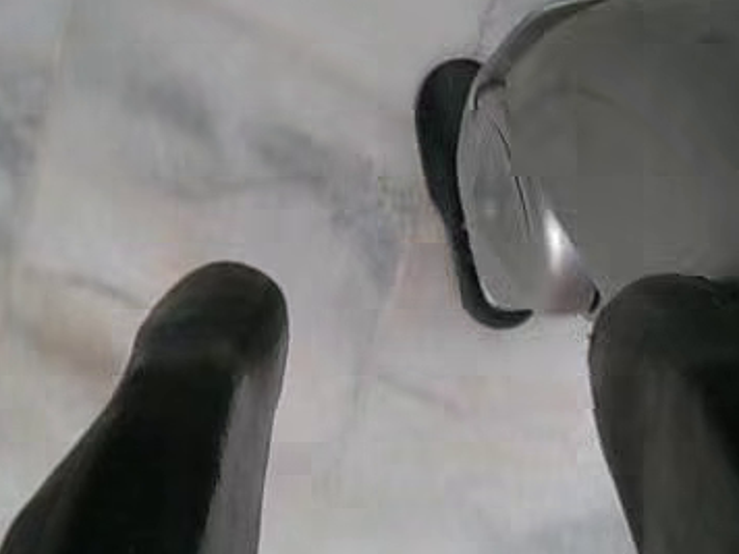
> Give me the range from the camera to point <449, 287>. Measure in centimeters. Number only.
60.7
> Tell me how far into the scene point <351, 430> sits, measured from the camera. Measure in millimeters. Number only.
621
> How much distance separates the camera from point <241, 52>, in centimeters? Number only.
57.3
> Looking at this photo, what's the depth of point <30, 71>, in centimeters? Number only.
57.4
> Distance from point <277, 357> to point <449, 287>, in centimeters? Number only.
51.1
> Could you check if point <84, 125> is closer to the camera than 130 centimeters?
Yes.
